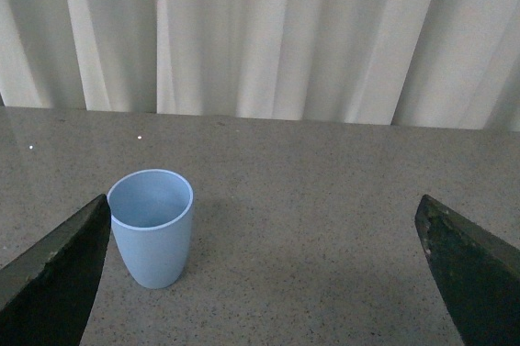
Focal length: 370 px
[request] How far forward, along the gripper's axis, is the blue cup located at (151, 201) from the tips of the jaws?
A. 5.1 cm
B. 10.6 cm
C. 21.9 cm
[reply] C. 21.9 cm
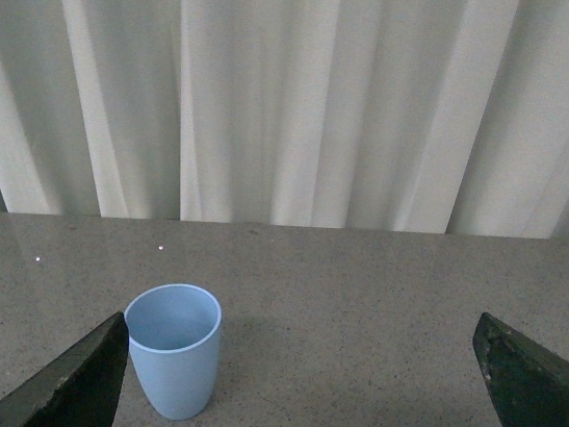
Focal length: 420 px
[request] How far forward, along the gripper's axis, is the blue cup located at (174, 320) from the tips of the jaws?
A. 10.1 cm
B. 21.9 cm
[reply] B. 21.9 cm
